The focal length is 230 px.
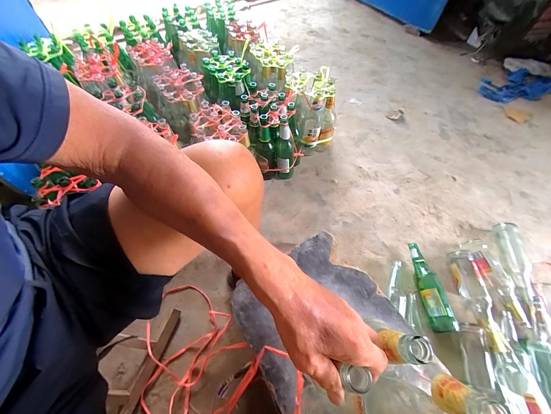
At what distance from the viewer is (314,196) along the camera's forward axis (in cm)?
91.7

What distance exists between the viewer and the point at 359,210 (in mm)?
902

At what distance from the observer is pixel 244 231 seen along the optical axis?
24.1cm

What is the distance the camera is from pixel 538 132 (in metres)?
1.288

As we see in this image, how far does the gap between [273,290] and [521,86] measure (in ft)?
7.444

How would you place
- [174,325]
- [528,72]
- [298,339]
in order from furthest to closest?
[528,72] > [174,325] > [298,339]

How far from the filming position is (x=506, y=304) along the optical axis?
71.3 centimetres

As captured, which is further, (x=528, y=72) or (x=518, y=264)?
(x=528, y=72)

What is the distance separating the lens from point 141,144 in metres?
0.243

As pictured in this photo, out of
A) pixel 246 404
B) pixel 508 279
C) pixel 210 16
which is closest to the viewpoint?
pixel 246 404

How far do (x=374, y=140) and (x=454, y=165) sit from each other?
367 millimetres

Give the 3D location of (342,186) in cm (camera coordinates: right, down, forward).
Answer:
(27.5, -8.4, 95.4)

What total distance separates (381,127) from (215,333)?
1.173 m

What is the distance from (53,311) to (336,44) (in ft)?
6.544

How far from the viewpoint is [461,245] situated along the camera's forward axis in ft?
2.685

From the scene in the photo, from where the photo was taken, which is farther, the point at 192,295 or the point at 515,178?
the point at 515,178

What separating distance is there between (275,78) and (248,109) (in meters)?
0.349

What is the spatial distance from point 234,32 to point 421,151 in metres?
1.063

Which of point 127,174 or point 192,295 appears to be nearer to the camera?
point 127,174

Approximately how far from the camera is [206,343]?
652 millimetres

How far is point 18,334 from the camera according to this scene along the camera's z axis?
0.871 ft

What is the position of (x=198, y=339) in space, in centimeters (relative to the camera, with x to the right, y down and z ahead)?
(-21.3, 36.9, 65.4)

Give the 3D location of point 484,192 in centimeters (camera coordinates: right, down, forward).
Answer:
(91.2, -6.5, 102.1)
